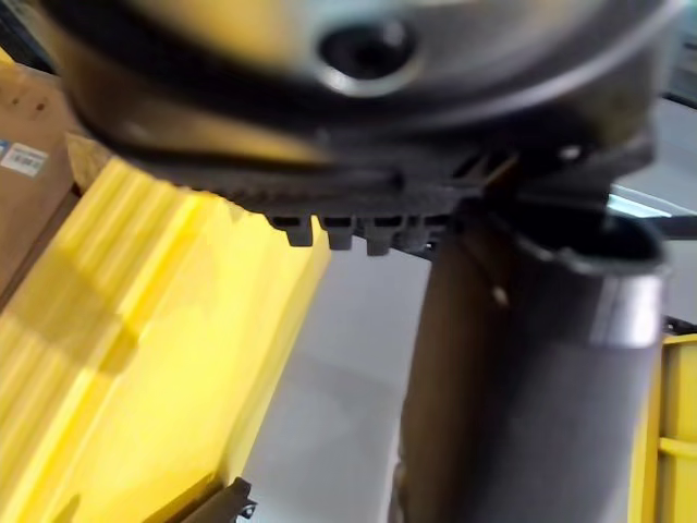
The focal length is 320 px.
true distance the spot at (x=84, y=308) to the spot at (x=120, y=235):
3.4 cm
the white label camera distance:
32.9 cm
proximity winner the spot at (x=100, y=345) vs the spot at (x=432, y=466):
The spot at (x=432, y=466)
